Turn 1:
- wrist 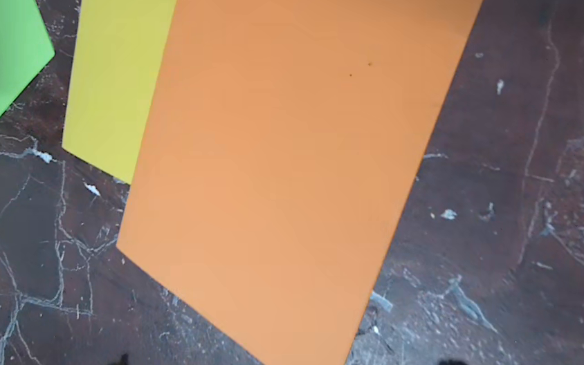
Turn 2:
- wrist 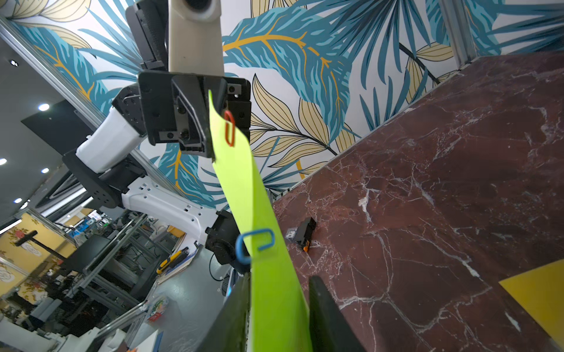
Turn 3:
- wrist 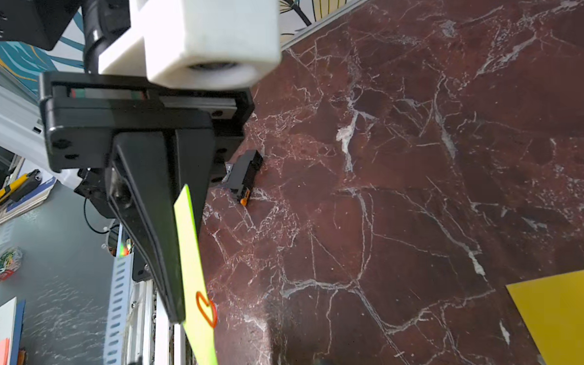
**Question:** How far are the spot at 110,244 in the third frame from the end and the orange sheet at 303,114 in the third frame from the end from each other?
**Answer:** 15.7 cm

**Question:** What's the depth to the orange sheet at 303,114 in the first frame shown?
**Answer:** 21.6 cm

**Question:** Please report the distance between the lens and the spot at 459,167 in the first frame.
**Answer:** 18.8 cm

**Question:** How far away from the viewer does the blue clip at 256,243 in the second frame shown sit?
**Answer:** 7.8 cm

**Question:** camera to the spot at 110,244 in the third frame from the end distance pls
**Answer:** 29.5 cm

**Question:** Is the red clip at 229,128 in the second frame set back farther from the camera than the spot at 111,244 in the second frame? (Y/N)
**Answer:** N

